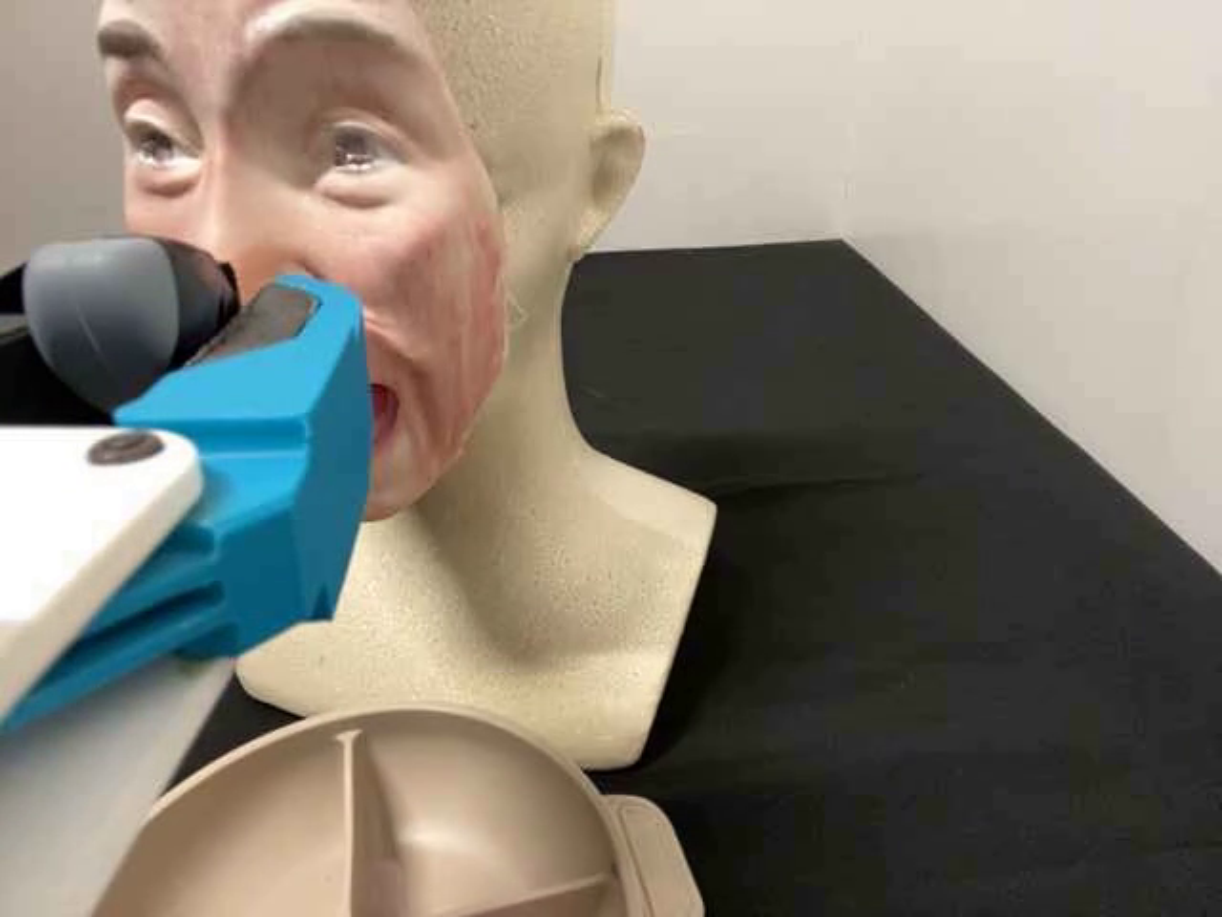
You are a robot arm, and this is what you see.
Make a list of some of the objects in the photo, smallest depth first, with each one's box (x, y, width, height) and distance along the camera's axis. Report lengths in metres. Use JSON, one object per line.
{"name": "mannequin head", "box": [99, 0, 405, 518], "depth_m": 0.215}
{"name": "mannequin head", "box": [412, 0, 231, 363], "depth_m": 0.241}
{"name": "beige divided plate", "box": [95, 709, 608, 208], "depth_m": 0.309}

